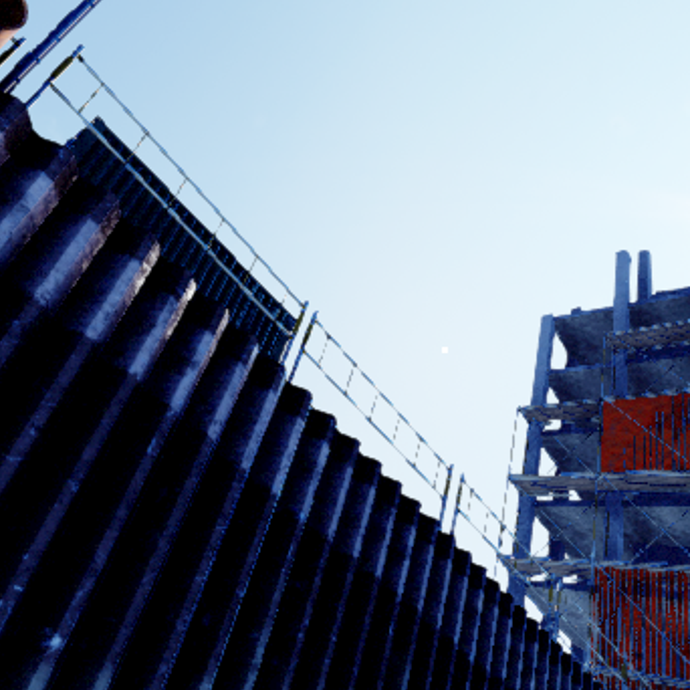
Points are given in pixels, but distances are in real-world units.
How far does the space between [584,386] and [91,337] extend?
117ft

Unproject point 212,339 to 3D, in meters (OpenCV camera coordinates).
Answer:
(-1.30, -0.05, 6.13)

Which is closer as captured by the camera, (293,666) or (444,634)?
(293,666)

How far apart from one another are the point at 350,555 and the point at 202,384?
2.71 metres

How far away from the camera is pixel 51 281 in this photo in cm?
483

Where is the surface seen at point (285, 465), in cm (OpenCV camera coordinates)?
(-65, 124, 665)

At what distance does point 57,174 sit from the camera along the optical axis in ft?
16.5

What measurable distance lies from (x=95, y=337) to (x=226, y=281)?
8626 millimetres

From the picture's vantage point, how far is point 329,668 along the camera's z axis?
691 cm

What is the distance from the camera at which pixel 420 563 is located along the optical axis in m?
8.49

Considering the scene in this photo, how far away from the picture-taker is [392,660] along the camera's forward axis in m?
7.78

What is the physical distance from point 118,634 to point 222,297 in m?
9.20

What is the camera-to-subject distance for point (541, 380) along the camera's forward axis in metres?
36.8

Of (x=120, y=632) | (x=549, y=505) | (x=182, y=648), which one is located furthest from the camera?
(x=549, y=505)

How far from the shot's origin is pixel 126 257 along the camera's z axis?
5.48 metres

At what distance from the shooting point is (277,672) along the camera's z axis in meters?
6.18

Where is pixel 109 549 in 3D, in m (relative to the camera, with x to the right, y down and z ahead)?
(-1.85, 1.60, 4.88)

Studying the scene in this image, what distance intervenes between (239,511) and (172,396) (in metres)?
1.40

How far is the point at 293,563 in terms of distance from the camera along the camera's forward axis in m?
6.72

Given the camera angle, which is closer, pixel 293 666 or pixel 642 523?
pixel 293 666

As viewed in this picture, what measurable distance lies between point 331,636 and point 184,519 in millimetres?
2277

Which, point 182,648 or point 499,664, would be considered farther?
point 499,664

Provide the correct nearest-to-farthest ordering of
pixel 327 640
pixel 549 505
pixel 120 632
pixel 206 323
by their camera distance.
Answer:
pixel 120 632 → pixel 206 323 → pixel 327 640 → pixel 549 505
